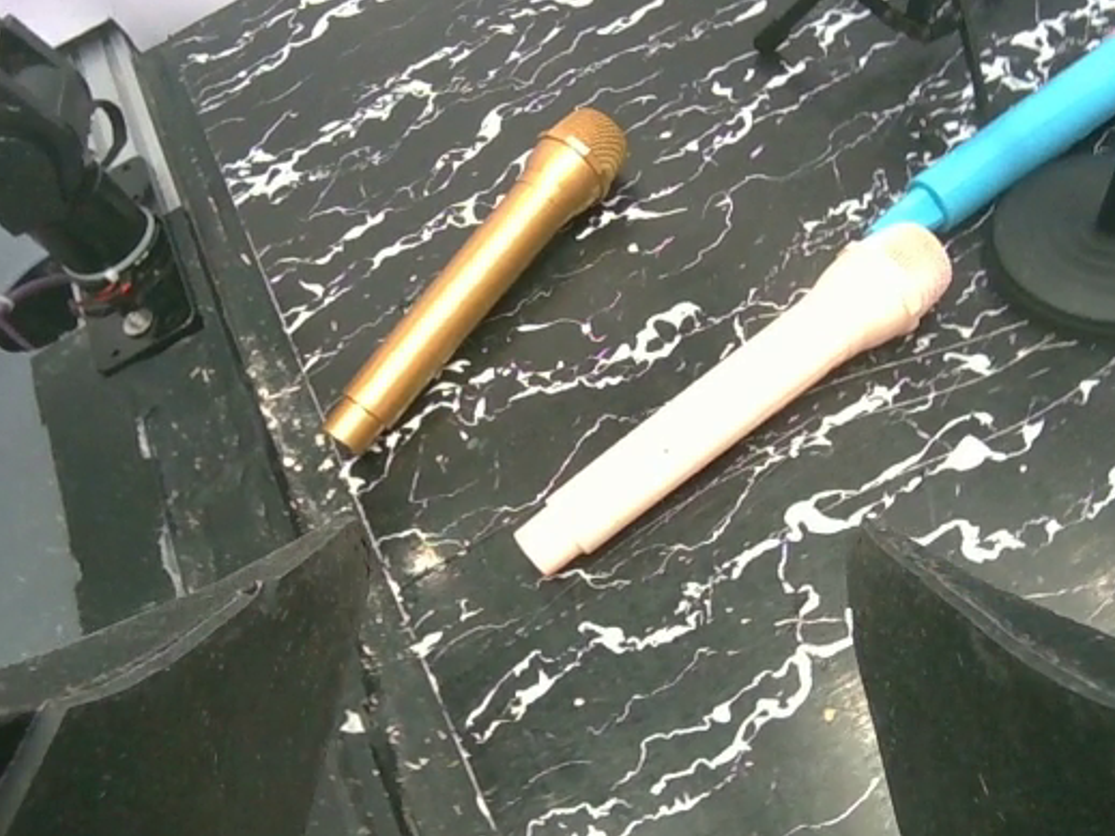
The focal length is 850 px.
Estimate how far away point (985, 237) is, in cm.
41.9
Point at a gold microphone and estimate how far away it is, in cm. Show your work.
Location: (574, 164)
Edges: (352, 450), (609, 119)
Size in pixels = sqrt((609 - 352)^2 + (450 - 119)^2) = 419 px
Real size: about 23.0 cm
Distance = focal length * real size / size in pixels = 850 * 23.0 / 419 = 46.7 cm
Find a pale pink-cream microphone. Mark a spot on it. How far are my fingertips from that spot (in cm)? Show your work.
Where the fingertips would meet: pixel (602, 542), depth: about 14.9 cm
Pale pink-cream microphone: pixel (884, 282), depth: about 37.4 cm
Ahead = object depth - fingertip depth = 37.4 - 14.9 = 22.5 cm
Right of the fingertips: about 12.3 cm
Down from the fingertips: about -8.5 cm
Straight-line distance = sqrt(ahead^2 + right^2 + down^2) = sqrt(22.5^2 + 12.3^2 + (-8.5)^2) = 27.0 cm
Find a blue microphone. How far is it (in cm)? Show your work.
Location: (1109, 78)
Edges: (1013, 107), (1052, 158)
Size in pixels = sqrt((1052 - 1013)^2 + (158 - 107)^2) = 64 px
Real size: about 3.2 cm
Distance = focal length * real size / size in pixels = 850 * 3.2 / 64 = 42.5 cm
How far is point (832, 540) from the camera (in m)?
0.364
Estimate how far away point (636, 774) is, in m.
0.334
